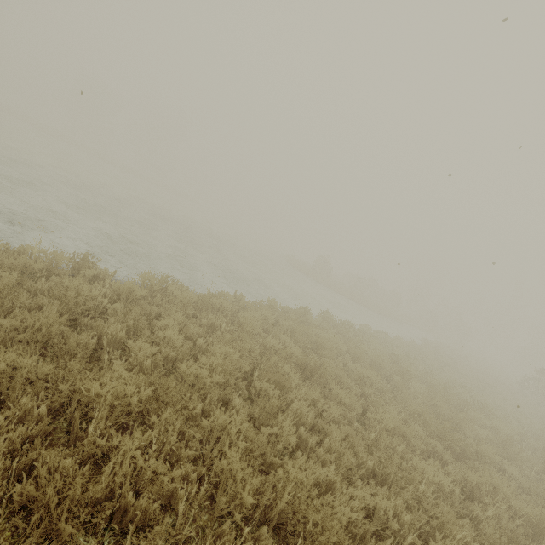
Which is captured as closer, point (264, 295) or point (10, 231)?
point (10, 231)

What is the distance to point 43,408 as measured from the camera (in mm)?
2660

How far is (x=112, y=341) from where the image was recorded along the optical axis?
4.41 metres

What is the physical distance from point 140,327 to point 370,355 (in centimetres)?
758

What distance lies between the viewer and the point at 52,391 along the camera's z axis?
307 cm

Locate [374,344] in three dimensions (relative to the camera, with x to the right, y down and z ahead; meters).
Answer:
(4.42, 3.13, 11.84)

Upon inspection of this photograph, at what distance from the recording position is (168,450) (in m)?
3.03

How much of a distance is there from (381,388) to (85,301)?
7482mm

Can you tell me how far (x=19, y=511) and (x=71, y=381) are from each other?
1.08 meters

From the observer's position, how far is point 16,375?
113 inches

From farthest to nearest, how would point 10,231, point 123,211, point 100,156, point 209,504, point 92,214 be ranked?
point 100,156, point 123,211, point 92,214, point 10,231, point 209,504

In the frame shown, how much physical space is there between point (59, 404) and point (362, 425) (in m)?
5.63

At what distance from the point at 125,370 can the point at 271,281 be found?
554 inches

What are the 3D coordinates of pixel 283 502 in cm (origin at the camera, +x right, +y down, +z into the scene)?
(13, 251, 297)

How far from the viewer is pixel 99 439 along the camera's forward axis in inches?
103

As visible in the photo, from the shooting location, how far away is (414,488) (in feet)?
14.0

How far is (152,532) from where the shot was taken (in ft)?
7.35

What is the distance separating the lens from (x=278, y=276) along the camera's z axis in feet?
69.4

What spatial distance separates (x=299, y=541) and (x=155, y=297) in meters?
5.40

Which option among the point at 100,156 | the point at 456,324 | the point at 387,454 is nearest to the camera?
the point at 387,454

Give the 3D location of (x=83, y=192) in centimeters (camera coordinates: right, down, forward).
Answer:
(-1056, -444, 1519)

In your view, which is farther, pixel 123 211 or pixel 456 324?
pixel 456 324

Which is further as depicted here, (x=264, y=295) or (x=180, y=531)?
(x=264, y=295)
